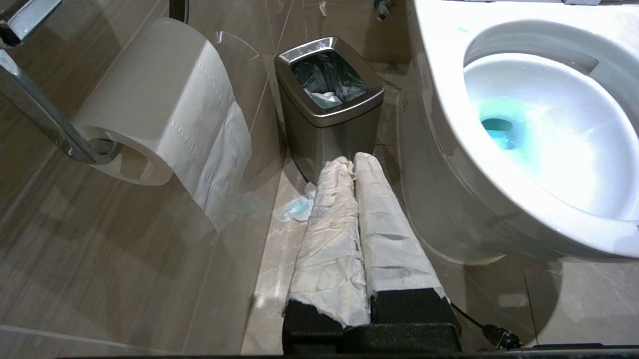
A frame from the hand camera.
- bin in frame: Yes
